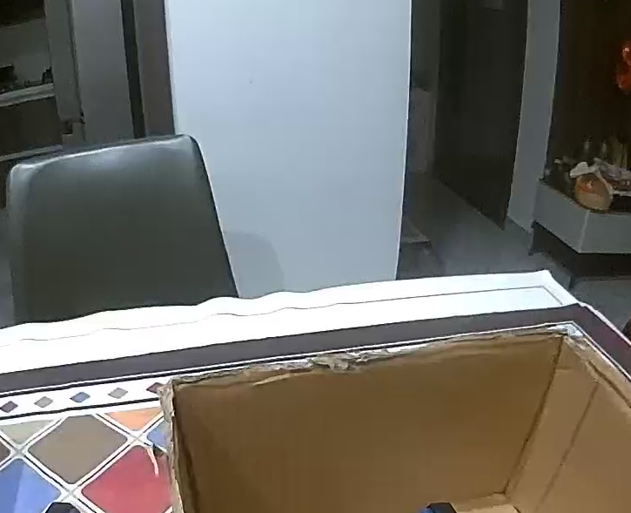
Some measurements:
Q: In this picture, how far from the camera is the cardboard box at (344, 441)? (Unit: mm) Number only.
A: 277
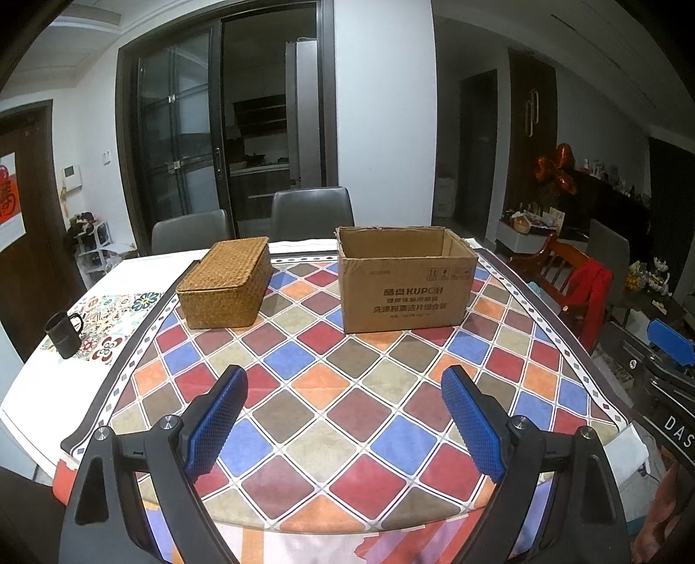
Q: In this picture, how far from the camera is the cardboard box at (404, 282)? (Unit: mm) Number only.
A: 422
